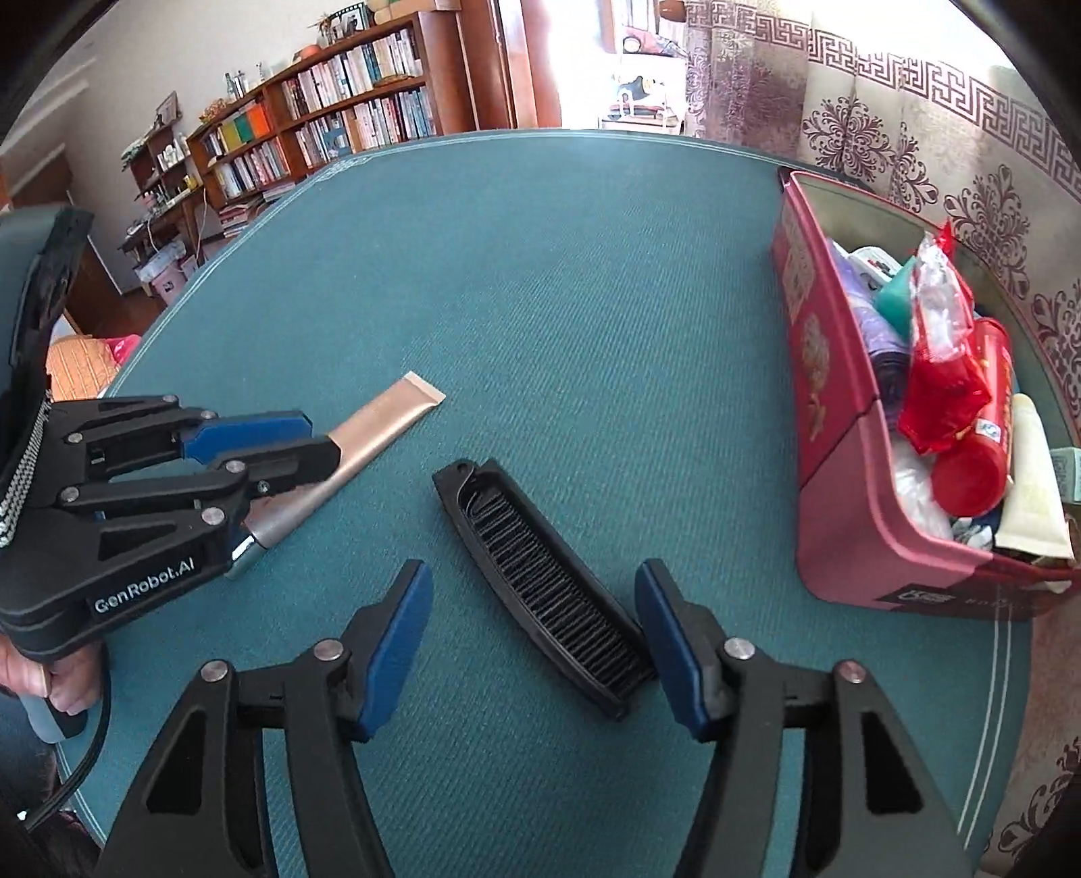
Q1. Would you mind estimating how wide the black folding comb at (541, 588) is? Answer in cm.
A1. ~2.7 cm.

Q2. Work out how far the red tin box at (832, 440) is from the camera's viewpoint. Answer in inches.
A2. ~4.5 in.

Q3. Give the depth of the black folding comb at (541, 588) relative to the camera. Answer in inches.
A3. ~4.8 in.

